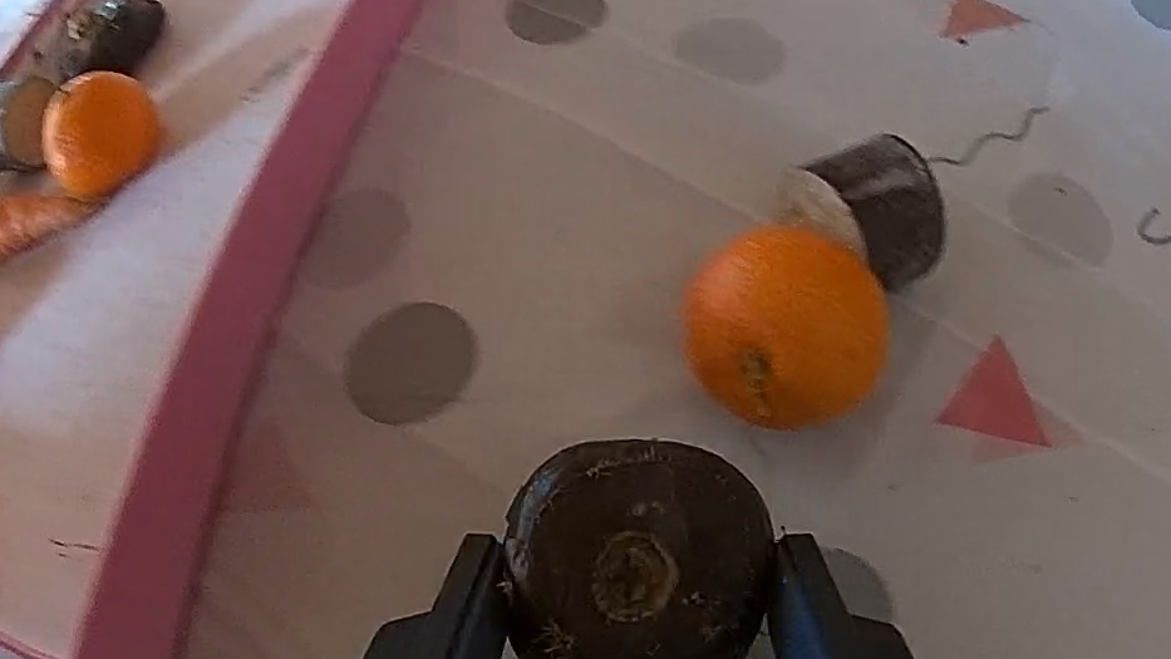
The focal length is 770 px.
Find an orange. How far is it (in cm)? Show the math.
Position in the image: (788, 318)
Opposite edges: (781, 224), (791, 429)
Size in the image = sqrt((791 - 781)^2 + (429 - 224)^2) = 205 px
True size ≈ 3.9 cm
Distance = focal length * true size / size in the image = 770 * 3.9 / 205 = 14.6 cm
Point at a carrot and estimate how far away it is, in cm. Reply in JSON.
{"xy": [0, 227], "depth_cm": 19.0}
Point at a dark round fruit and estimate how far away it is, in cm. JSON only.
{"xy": [635, 545], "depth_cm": 10.9}
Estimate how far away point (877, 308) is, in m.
0.14
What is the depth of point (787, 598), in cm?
10.3
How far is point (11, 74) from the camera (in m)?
0.23
